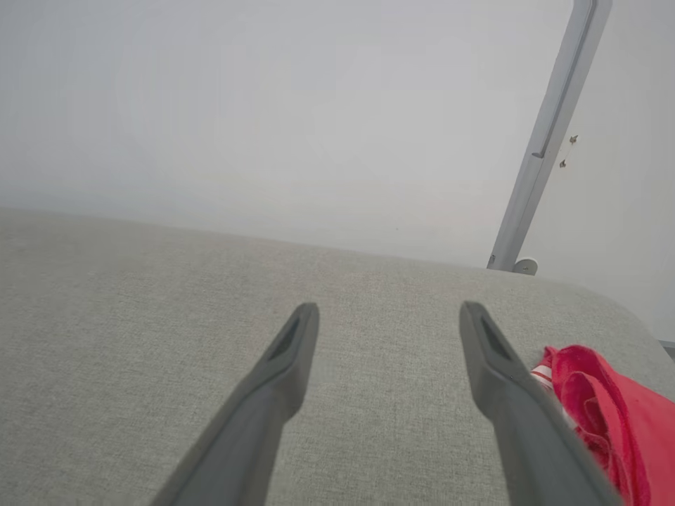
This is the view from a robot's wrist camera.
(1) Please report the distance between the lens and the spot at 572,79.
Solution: 17.9 in
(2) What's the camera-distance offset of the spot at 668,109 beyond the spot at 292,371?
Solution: 15.5 in
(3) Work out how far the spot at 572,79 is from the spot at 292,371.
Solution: 22.9 in
